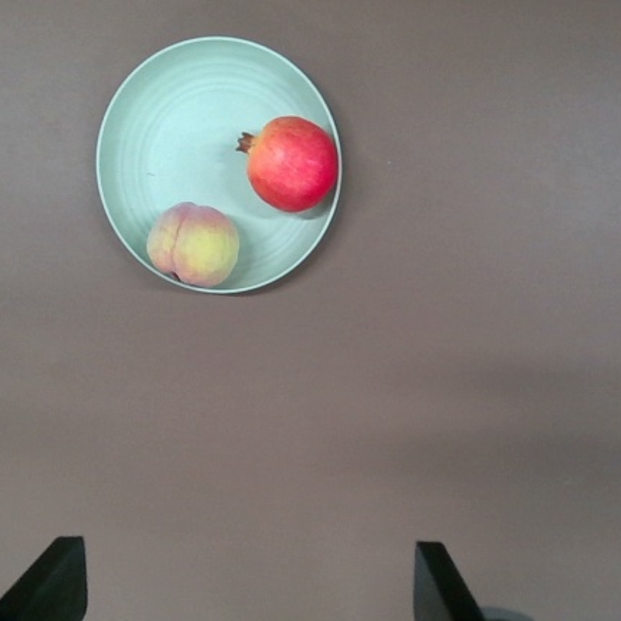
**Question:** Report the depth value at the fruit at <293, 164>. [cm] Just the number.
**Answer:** 46.4

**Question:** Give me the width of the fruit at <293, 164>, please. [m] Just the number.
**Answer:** 0.079

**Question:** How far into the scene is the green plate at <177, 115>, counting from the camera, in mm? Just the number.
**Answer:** 525

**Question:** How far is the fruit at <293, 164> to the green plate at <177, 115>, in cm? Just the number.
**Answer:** 14.2

